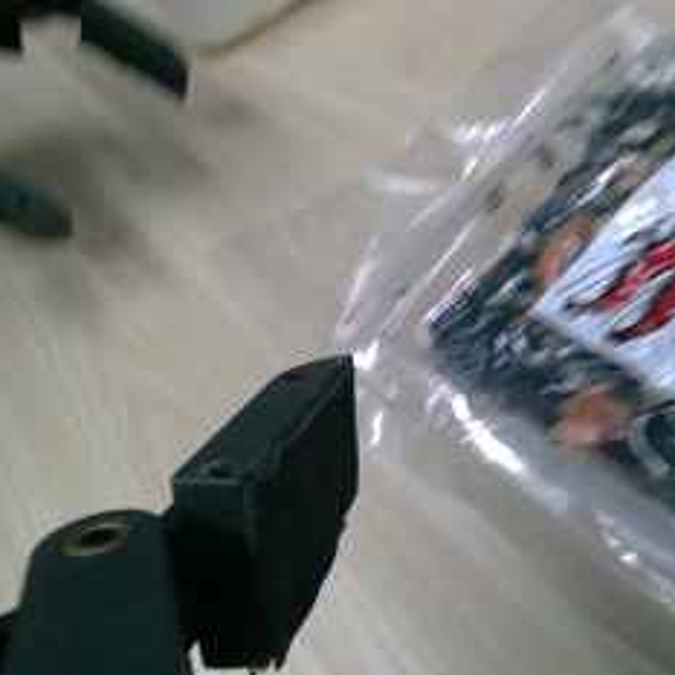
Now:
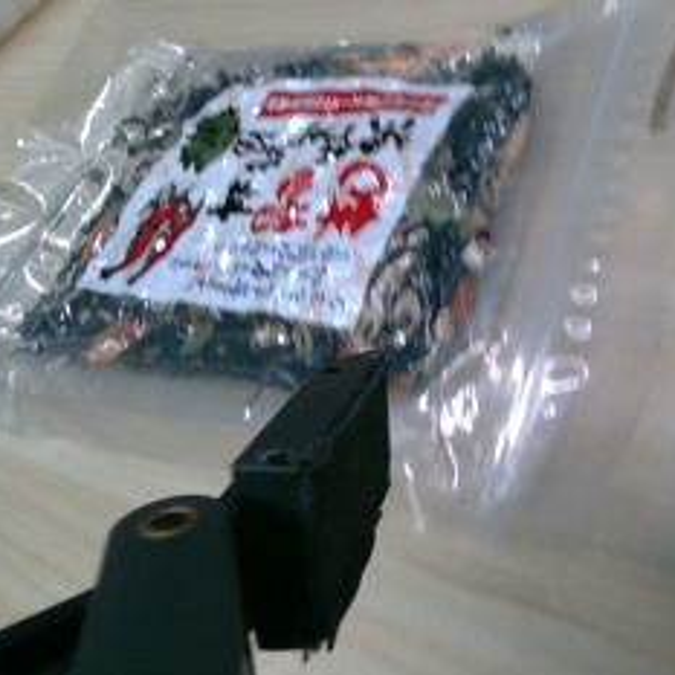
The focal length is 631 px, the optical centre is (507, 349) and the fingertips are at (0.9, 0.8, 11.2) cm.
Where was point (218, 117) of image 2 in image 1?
out of view
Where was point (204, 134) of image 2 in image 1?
out of view
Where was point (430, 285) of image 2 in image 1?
out of view
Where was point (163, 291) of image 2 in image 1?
[668, 376]
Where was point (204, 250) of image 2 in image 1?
out of view
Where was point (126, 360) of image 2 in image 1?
[616, 463]
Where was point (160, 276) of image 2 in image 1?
[663, 351]
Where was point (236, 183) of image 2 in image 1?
out of view
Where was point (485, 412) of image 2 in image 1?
out of view
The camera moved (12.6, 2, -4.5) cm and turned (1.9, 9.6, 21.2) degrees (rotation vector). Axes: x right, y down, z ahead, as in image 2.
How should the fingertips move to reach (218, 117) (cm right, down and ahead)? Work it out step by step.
In image 1: out of view, so can't triangulate
Depth ≈ 24.4 cm
Right of the camera ≈ -11.3 cm
Down from the camera ≈ -9.1 cm
From the fingertips = (right, down, depth) − fingertips = (-11.3, -9.1, 24.4) − (0.9, 0.8, 11.2) = (-12.2, -9.9, 13.2) cm
Is that point where the fingertips would close? no
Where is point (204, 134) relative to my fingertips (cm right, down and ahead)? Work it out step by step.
In image 1: out of view, so can't triangulate
Depth ≈ 23.9 cm
Right of the camera = (x − centre x) × depth / focal length = (204 − 507) × 23.9 / 631 = -11.5 cm
Down from the camera = (y − centre y) × depth / focal length = (134 − 349) × 23.9 / 631 = -8.1 cm
From the fingertips = (right, down, depth) − fingertips = (-11.5, -8.1, 23.9) − (0.9, 0.8, 11.2) = (-12.4, -8.9, 12.7) cm
Is that point where the fingertips would close? no
